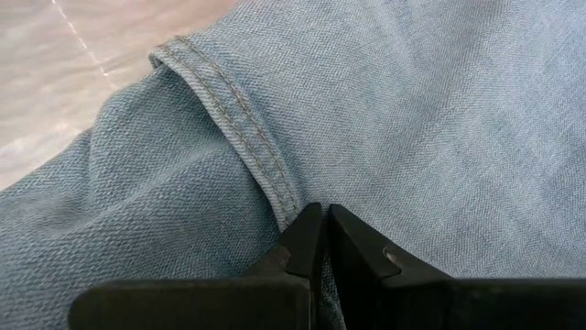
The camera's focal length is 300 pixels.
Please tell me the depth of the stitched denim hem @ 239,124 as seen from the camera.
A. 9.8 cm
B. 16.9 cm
A. 9.8 cm
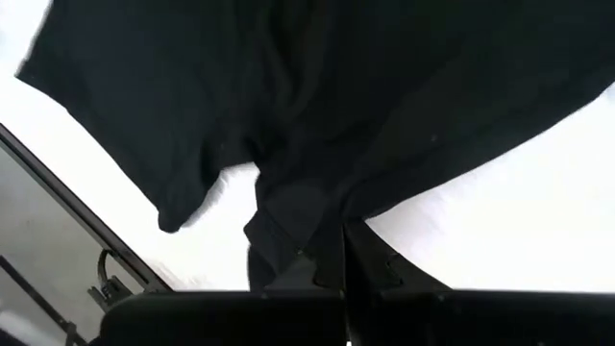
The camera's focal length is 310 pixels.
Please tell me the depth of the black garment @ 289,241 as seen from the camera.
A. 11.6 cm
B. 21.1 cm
B. 21.1 cm
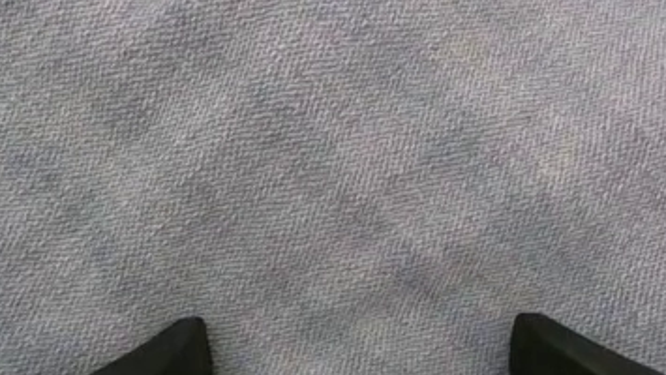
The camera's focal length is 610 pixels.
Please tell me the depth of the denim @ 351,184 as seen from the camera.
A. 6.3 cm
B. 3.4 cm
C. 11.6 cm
C. 11.6 cm
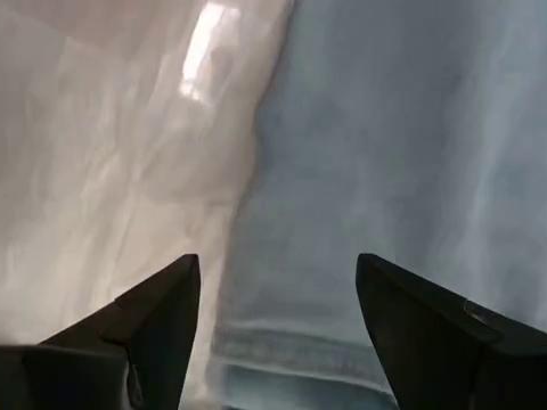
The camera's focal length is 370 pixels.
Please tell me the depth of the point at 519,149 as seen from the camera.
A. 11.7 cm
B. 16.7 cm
B. 16.7 cm
